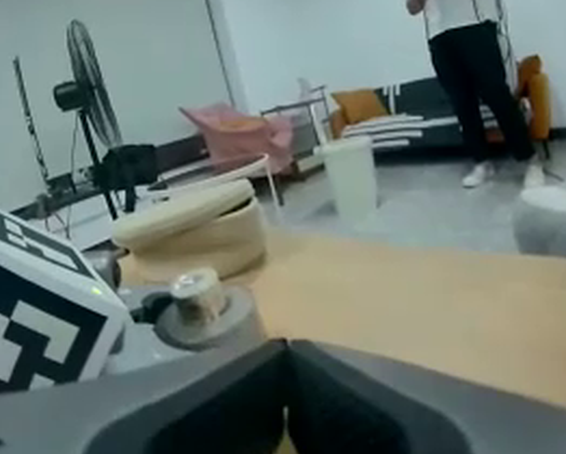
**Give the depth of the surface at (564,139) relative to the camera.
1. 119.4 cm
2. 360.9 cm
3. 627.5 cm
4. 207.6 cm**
4

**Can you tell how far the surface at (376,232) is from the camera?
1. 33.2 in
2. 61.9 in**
2

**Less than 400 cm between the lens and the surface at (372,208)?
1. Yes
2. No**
1

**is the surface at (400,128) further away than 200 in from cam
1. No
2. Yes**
1

